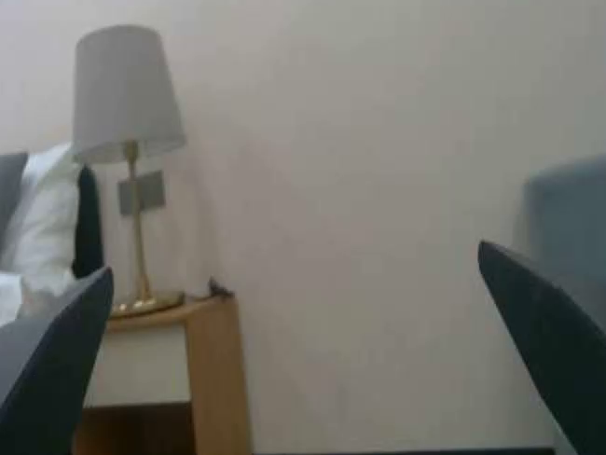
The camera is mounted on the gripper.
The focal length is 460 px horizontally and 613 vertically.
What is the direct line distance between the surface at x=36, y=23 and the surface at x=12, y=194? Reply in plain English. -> ~53 cm
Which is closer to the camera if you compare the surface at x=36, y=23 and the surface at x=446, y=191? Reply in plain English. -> The surface at x=446, y=191.
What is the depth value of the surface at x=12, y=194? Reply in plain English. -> 132 cm.
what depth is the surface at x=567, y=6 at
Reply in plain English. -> About 120 cm.
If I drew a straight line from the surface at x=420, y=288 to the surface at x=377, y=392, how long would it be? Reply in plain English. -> approx 25 cm
